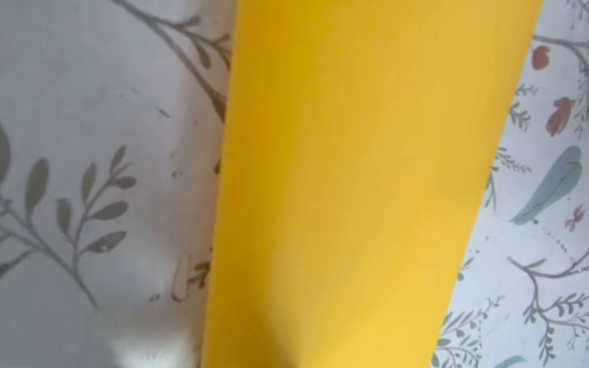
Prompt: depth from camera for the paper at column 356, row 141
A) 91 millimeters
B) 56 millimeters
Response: A) 91 millimeters

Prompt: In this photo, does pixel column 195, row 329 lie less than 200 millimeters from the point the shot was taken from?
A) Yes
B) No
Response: A) Yes

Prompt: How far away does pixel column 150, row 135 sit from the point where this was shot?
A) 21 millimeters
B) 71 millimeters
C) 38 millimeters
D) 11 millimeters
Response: B) 71 millimeters

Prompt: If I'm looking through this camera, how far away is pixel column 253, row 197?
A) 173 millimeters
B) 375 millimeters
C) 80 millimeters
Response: C) 80 millimeters

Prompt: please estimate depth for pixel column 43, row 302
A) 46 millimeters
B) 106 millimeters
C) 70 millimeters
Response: C) 70 millimeters

